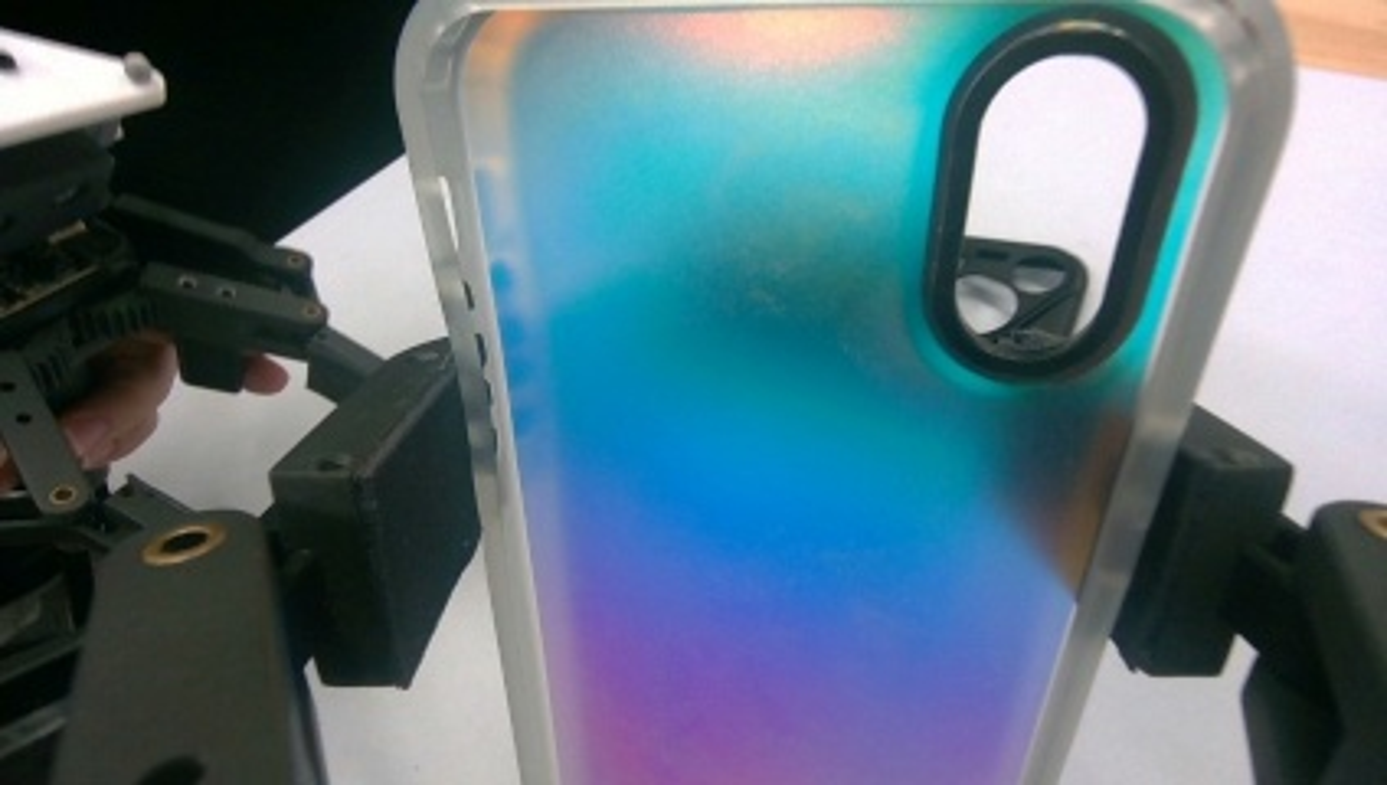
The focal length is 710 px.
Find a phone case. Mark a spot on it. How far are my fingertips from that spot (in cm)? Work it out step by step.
Where the fingertips would meet: at (748, 433), depth ≈ 11.2 cm
Phone case: at (822, 482), depth ≈ 8.3 cm
Ahead = object depth - fingertip depth = 8.3 - 11.2 = -2.9 cm
Right of the fingertips ≈ 0.6 cm
Down from the fingertips ≈ 0.4 cm
Straight-line distance = √(ahead² + right² + down²) = √((-2.9)² + 0.6² + 0.4²) = 3.0 cm
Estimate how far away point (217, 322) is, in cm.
20.8
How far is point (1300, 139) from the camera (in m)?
0.273
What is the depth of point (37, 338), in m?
0.185
